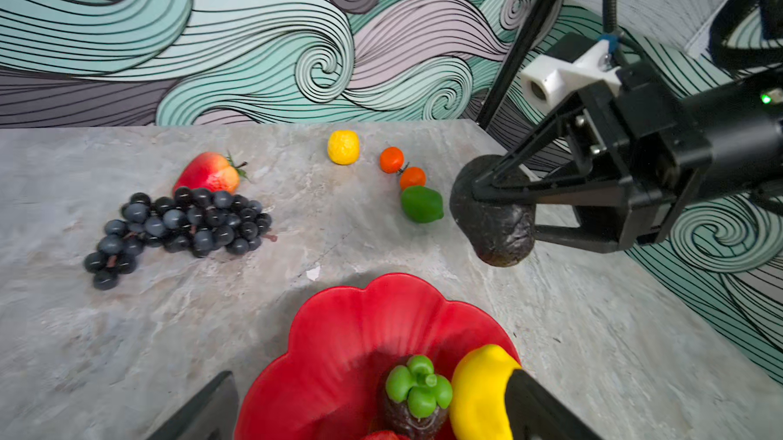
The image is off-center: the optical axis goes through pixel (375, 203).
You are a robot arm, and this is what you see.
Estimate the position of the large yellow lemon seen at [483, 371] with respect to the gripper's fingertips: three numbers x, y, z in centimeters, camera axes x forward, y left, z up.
(14.2, -9.1, -6.7)
